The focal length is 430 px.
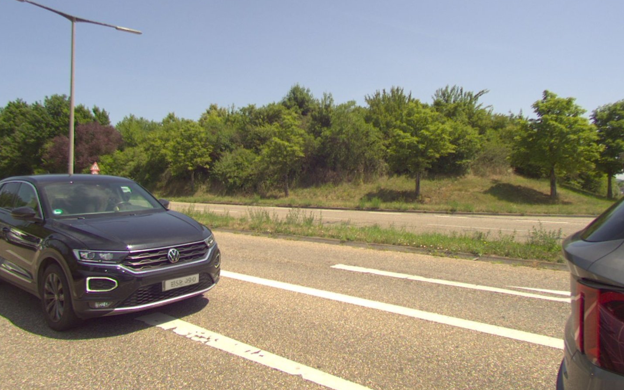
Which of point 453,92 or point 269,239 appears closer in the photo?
point 269,239

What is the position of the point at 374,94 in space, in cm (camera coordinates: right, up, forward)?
(522, 821, 3616)

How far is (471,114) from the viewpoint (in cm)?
3639

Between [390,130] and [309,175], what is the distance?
7.00 m

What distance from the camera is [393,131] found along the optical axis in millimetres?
33176

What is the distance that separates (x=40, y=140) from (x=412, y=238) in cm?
6124

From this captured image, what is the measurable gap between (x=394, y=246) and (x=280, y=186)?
25.0m

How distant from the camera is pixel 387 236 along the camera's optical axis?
30.4 ft

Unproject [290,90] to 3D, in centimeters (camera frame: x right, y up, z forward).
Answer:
(-216, 1036, 4399)

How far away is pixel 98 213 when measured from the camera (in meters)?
5.84

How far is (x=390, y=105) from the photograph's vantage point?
1392 inches

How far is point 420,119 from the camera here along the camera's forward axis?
27.4 meters

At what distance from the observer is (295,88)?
142 ft

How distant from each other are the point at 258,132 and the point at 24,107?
4666 cm

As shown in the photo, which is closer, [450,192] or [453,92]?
[450,192]

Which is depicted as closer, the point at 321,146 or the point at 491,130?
the point at 321,146

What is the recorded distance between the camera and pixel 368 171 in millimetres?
33357

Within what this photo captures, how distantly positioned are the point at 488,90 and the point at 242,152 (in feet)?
75.3

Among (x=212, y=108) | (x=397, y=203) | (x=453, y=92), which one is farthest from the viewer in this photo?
(x=212, y=108)

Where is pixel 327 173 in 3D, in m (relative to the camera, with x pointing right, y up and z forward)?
(1.17, 1.63, 32.92)

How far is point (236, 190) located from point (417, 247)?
27492 millimetres

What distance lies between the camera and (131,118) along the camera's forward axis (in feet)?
166

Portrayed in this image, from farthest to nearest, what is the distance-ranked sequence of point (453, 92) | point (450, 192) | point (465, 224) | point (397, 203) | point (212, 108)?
point (212, 108) > point (453, 92) > point (450, 192) > point (397, 203) > point (465, 224)
